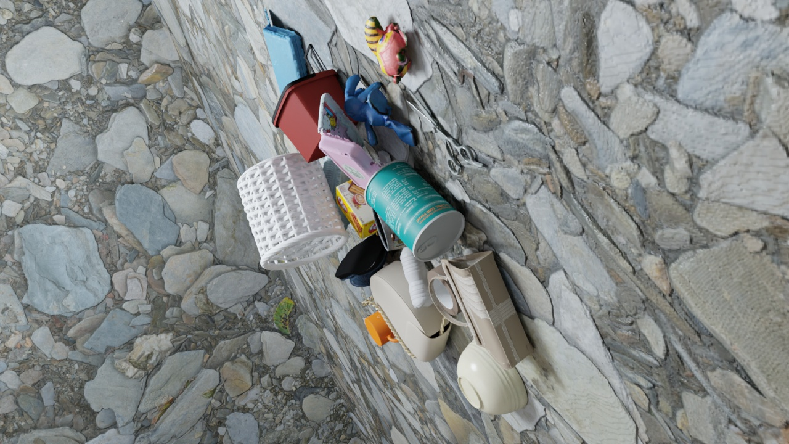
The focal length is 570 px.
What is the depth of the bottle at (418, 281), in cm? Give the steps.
Edges: (408, 247), (424, 307)
Real span: about 12.1 cm
Span in the image = sqrt((424 - 408)^2 + (307 - 247)^2) = 62 px
Depth = focal length * real span / span in the image = 570 * 12.1 / 62 = 111.2 cm
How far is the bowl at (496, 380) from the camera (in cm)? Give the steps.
Edges: (458, 360), (525, 405)
Real span: about 15.0 cm
Span in the image = sqrt((525 - 458)^2 + (405 - 360)^2) = 81 px
Depth = focal length * real span / span in the image = 570 * 15.0 / 81 = 105.6 cm
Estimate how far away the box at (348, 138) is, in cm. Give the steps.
Edges: (321, 97), (376, 172)
Real span: about 16.1 cm
Span in the image = sqrt((376 - 321)^2 + (172 - 97)^2) = 93 px
Depth = focal length * real span / span in the image = 570 * 16.1 / 93 = 98.7 cm
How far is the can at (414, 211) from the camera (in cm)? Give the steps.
Edges: (375, 173), (451, 248)
Real span: about 17.4 cm
Span in the image = sqrt((451 - 375)^2 + (248 - 173)^2) = 107 px
Depth = focal length * real span / span in the image = 570 * 17.4 / 107 = 92.7 cm
